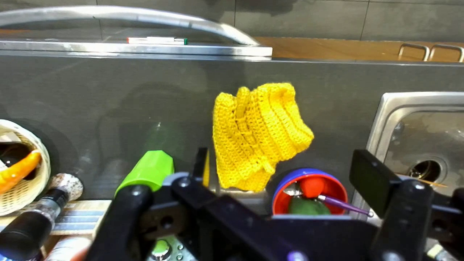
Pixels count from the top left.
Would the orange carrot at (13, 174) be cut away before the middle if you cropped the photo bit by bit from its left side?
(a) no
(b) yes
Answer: b
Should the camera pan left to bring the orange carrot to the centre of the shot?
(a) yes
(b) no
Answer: a
